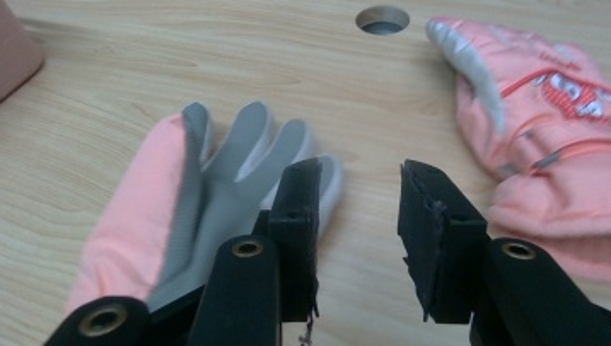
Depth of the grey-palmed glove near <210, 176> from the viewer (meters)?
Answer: 0.209 meters
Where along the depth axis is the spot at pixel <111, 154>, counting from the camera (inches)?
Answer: 10.8 inches
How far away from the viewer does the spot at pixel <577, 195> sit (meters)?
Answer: 0.157 meters
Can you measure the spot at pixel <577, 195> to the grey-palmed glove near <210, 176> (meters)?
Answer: 0.181 meters
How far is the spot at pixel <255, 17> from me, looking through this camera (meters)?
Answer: 0.367 meters
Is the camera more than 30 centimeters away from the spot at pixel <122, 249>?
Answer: no
